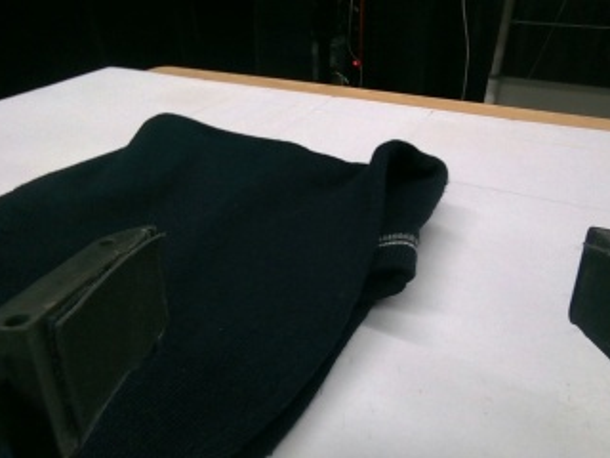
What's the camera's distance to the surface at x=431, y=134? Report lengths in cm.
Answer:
37.6 cm
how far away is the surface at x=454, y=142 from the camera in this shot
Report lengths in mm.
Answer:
359 mm
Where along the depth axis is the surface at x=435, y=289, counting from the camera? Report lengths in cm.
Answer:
21.2 cm
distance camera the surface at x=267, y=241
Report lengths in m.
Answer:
0.247 m
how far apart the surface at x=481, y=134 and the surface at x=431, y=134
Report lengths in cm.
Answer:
4.5 cm
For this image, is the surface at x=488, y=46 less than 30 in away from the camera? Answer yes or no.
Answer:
no
